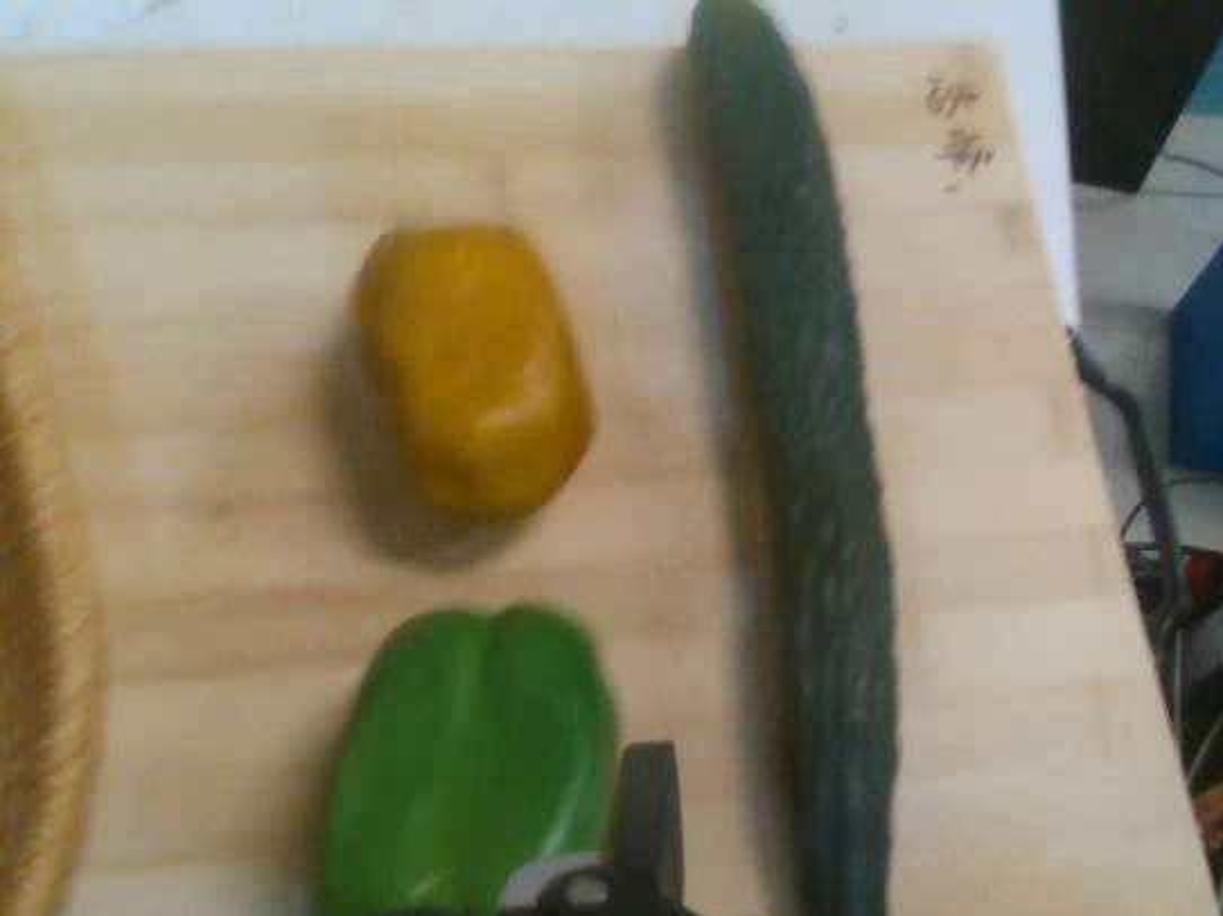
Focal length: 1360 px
Determine the physical width of the yellow-brown vegetable. No need to be exact.
5 cm
What's the straight distance from the yellow-brown vegetable located at (474, 366) over to the long dark cucumber located at (806, 495)? No need to be exact.
10 cm
How long is the yellow-brown vegetable? No need to be exact.
8 cm
Estimate how far from the lens the yellow-brown vegetable is. No need to be exact.
35 cm
